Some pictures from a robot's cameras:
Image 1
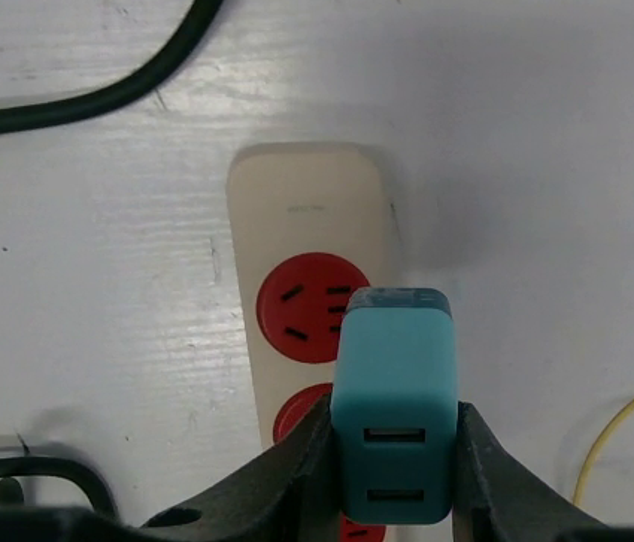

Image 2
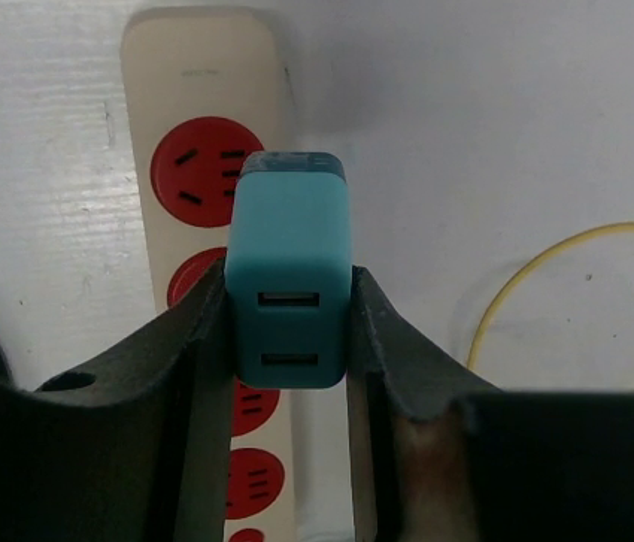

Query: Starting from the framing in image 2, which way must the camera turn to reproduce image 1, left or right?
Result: Left
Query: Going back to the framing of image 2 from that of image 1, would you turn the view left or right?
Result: Right
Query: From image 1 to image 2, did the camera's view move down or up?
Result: Down
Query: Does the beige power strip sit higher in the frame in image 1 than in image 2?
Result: No
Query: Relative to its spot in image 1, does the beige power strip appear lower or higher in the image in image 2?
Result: Higher
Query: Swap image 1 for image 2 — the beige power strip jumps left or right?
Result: Left
